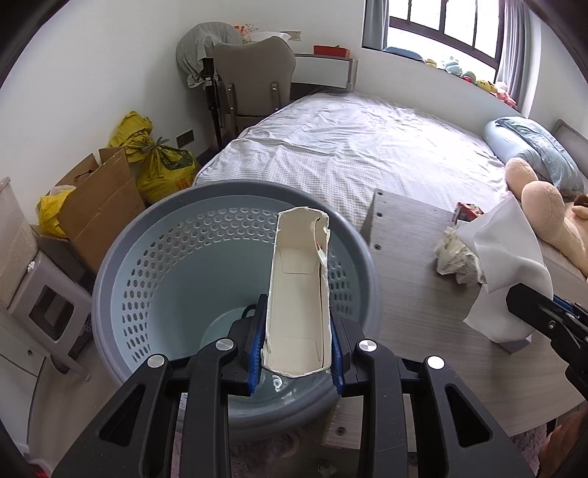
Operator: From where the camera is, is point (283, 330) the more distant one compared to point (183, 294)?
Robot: no
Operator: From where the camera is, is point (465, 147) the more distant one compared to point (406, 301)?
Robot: yes
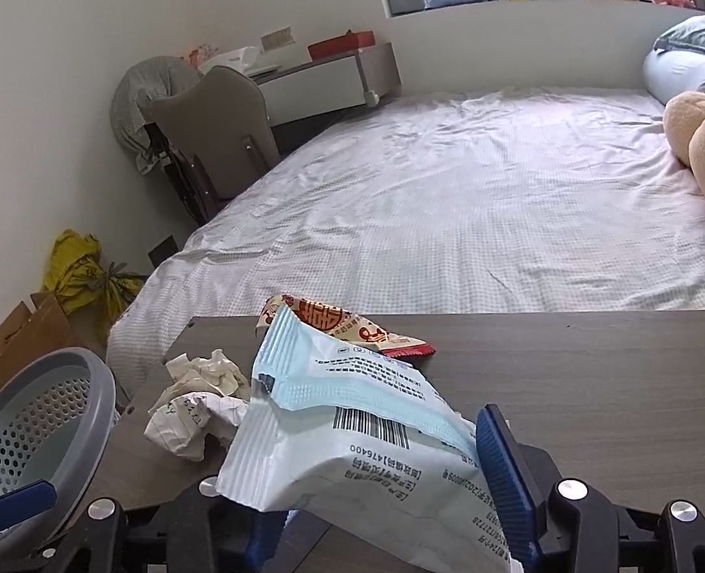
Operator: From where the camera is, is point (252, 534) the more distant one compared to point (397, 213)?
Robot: no
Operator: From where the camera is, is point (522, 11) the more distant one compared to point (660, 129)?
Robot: yes
